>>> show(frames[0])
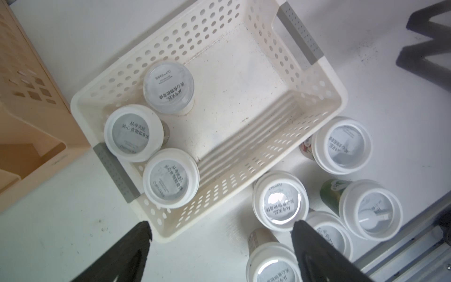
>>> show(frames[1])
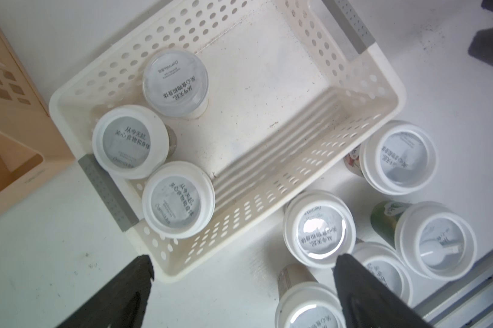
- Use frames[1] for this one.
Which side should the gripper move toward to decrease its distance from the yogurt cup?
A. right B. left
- A. right
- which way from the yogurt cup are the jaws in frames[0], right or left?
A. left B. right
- A. left
